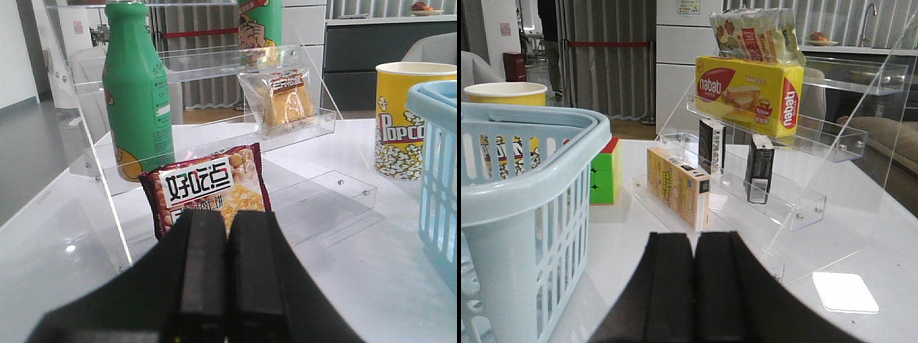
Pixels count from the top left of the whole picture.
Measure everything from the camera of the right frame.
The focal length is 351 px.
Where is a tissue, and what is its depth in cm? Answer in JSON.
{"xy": [712, 145], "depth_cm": 50.0}
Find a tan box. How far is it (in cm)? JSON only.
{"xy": [676, 185], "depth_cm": 52.2}
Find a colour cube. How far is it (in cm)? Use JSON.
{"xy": [604, 172], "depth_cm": 55.6}
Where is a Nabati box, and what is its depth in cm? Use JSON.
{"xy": [750, 93], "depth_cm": 48.4}
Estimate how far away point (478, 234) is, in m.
0.21
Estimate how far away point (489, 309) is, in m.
0.25
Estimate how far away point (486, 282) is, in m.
0.23
